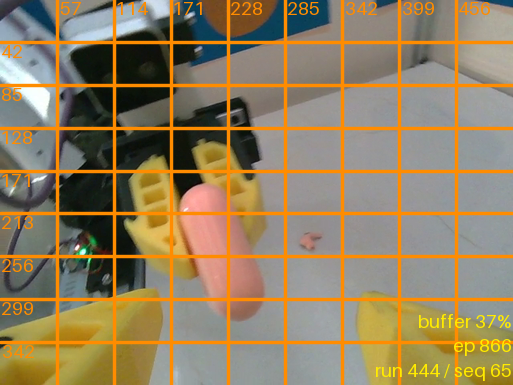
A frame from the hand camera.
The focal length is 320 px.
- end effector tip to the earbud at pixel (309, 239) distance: 13.5 inches
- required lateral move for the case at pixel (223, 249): left
